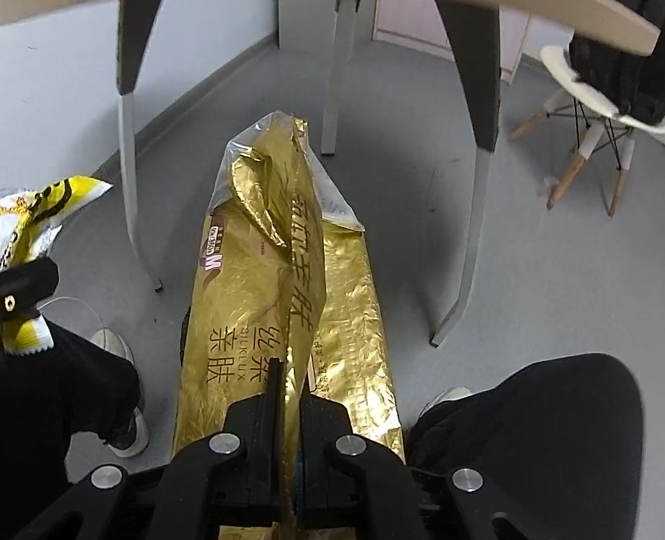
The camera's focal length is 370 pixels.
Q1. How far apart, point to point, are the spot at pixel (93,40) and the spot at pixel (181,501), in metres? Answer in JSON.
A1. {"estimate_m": 1.107}

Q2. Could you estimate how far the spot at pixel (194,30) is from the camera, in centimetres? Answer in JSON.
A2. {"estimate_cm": 107.6}

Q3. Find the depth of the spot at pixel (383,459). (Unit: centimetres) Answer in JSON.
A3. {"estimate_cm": 7.6}

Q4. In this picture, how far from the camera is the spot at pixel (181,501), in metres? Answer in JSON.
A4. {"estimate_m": 0.058}

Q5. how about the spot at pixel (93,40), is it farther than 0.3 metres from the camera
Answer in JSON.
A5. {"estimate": true}

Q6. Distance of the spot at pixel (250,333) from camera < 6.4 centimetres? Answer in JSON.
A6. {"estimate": false}

